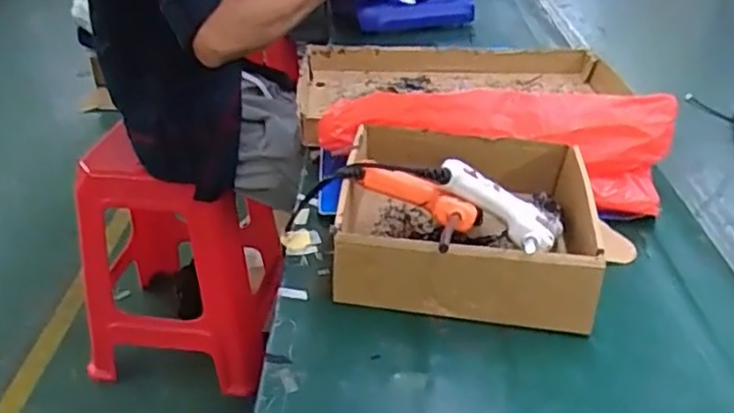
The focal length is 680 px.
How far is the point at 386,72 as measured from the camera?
94.1cm

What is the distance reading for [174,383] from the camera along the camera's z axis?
1.40 metres

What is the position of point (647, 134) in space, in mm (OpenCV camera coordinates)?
(269, -69, 650)

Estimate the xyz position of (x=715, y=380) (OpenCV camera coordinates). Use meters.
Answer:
(0.252, 0.126, 0.491)

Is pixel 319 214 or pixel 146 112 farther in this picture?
pixel 146 112

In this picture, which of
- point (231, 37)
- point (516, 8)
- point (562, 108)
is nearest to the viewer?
point (562, 108)

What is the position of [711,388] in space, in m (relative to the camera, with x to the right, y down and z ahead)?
(0.246, 0.130, 0.484)

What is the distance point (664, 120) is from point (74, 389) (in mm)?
1291

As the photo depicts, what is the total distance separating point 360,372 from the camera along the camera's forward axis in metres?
0.49

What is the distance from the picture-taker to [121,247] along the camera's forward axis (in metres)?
1.54

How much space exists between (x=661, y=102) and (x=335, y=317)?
37.6 centimetres

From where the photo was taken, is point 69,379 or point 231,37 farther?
point 69,379

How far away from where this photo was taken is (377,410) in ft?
1.51

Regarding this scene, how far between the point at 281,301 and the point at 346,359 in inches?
3.22

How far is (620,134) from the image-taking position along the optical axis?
647 millimetres

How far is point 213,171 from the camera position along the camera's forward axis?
1.13 metres

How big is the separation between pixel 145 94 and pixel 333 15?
0.43 m

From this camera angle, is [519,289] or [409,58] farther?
[409,58]

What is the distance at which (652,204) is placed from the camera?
0.66 metres

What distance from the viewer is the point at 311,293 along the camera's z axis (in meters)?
0.56

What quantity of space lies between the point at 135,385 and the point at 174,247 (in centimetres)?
31.9

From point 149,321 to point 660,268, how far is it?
3.206 ft

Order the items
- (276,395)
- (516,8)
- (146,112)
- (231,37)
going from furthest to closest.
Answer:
(516,8) > (146,112) > (231,37) > (276,395)
